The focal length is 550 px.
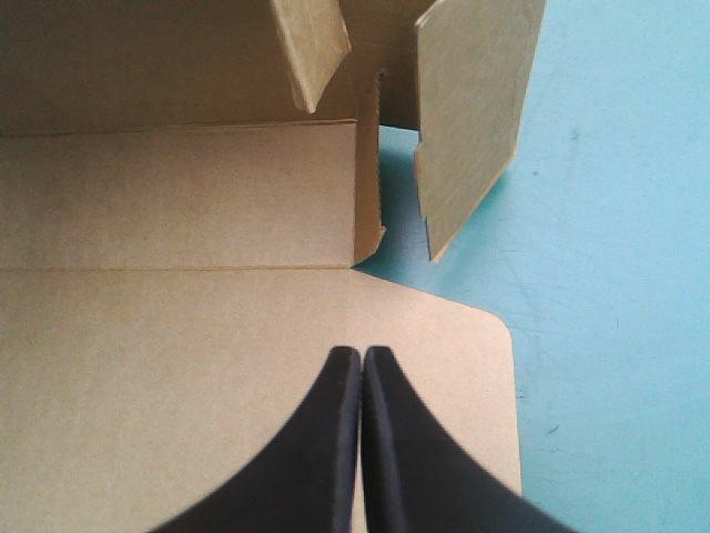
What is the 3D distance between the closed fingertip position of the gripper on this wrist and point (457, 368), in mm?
215

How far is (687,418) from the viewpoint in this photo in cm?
29.9

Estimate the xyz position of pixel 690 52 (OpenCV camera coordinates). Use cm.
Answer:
(22.4, -12.5, 36.8)

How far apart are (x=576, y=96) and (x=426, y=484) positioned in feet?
1.166

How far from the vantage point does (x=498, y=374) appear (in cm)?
31.9

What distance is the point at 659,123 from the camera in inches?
14.00

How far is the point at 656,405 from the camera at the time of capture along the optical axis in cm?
30.3

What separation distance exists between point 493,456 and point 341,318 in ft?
0.382

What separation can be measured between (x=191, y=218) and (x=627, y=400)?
28.9 centimetres

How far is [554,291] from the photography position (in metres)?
0.331

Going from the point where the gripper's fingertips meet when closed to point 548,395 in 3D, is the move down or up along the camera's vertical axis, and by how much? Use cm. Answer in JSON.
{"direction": "down", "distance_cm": 5.6}

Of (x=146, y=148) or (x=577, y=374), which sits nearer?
(x=577, y=374)

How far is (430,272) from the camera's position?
1.134ft

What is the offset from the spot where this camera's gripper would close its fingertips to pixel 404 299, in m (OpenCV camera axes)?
(0.030, 0.004, 0.218)

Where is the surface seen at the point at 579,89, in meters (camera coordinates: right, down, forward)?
(0.152, -0.102, 0.371)

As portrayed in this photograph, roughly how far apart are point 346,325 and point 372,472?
0.250 metres

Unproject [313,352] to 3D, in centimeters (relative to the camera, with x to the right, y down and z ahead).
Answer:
(-2.5, 6.8, 33.4)

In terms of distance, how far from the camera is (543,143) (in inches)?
14.28

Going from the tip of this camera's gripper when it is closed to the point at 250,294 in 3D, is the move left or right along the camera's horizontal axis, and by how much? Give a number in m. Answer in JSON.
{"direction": "left", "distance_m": 0.068}

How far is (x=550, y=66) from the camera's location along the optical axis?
14.97 inches

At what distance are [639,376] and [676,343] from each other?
0.094ft

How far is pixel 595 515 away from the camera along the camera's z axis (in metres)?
0.291

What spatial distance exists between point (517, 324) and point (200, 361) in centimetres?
19.4

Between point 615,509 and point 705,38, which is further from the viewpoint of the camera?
point 705,38
